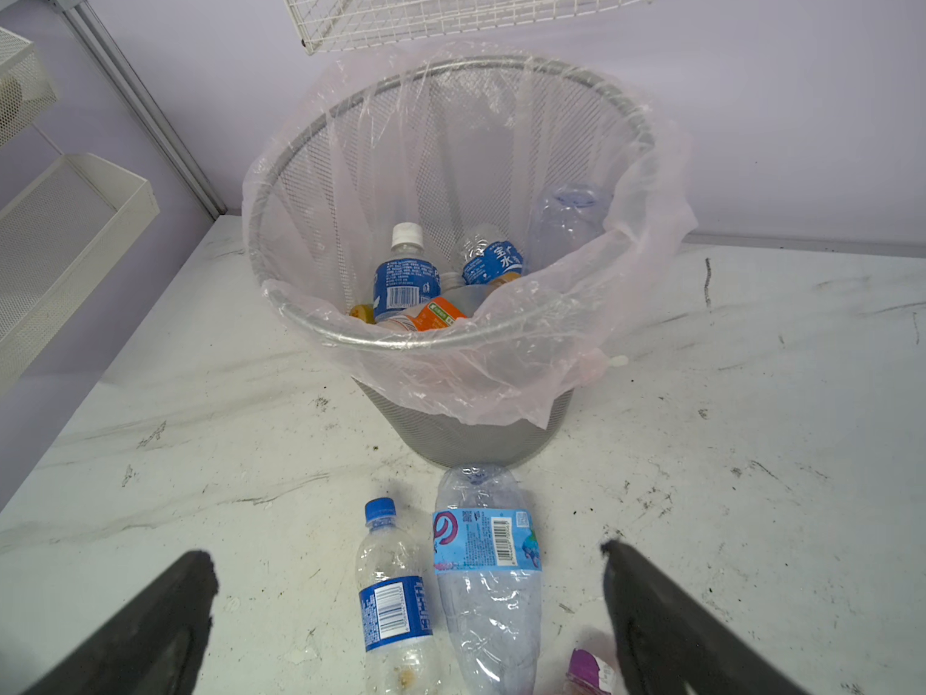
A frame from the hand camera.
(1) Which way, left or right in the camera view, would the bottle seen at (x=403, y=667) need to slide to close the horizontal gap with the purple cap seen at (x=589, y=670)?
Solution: right
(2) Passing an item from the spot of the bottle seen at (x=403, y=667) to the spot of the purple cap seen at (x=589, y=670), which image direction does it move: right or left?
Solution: right
